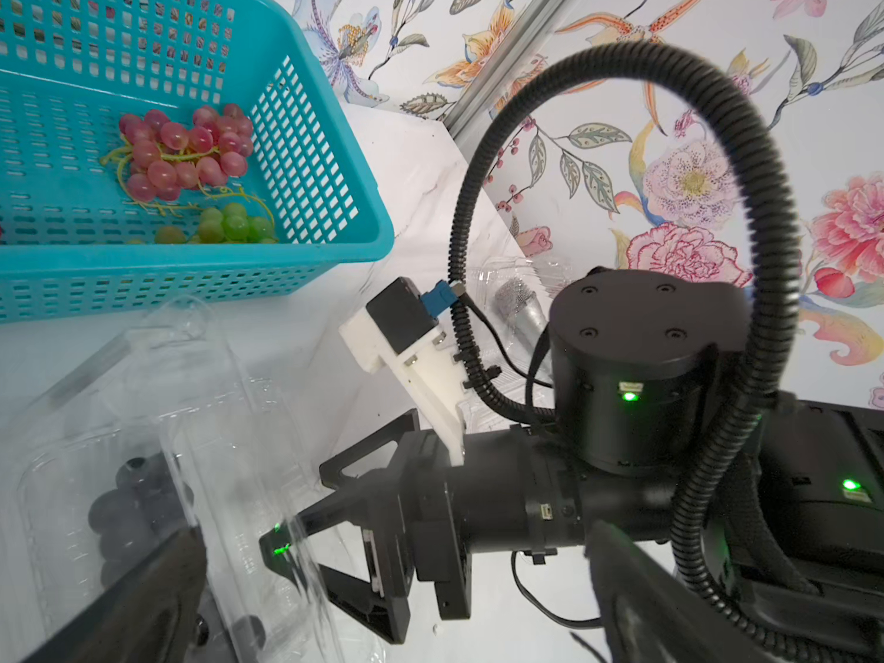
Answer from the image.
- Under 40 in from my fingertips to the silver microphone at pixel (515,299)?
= yep
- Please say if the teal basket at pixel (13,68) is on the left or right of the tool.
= left
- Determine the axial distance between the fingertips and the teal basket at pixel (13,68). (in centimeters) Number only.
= 27.4
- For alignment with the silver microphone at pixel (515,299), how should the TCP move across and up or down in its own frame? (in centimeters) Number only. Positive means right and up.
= (14.7, -10.9)
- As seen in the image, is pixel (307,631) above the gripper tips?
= nope
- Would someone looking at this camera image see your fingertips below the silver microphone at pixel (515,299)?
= yep
